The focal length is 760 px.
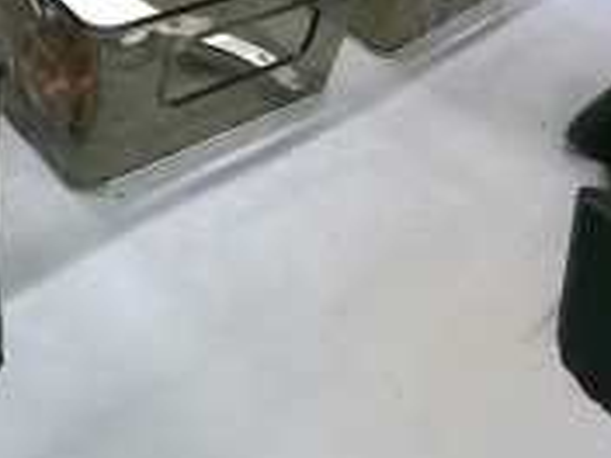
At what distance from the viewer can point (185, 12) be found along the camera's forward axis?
25.4cm

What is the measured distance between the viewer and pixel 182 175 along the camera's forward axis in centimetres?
30.9

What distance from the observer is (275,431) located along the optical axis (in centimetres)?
24.4

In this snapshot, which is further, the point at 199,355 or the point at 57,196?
the point at 57,196

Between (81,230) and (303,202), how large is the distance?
94 mm

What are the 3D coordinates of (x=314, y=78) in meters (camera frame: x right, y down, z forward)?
(0.004, -0.072, 0.359)

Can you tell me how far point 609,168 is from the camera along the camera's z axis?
0.396m

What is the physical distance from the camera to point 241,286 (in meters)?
0.279

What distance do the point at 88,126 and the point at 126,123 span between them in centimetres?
1.6

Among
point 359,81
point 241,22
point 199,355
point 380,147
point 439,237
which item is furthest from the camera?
point 359,81

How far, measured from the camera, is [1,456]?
21.3cm

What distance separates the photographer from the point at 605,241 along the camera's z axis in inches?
3.75

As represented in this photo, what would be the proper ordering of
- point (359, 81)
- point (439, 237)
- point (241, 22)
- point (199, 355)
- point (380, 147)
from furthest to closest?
point (359, 81) > point (380, 147) > point (439, 237) > point (241, 22) > point (199, 355)

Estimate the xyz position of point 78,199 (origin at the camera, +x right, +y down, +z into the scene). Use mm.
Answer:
(-88, -11, 285)

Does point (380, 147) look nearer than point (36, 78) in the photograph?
No

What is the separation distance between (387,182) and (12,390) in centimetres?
18.5

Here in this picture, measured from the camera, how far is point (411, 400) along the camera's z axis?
267 mm

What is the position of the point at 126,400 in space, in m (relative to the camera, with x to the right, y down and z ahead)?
(-0.056, 0.054, 0.236)

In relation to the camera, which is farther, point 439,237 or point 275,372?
point 439,237

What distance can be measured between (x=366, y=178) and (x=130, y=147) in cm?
10.9

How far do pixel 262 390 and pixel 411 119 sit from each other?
0.590 ft

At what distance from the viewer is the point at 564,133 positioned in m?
0.407

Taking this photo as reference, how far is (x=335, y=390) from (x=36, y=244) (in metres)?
0.117
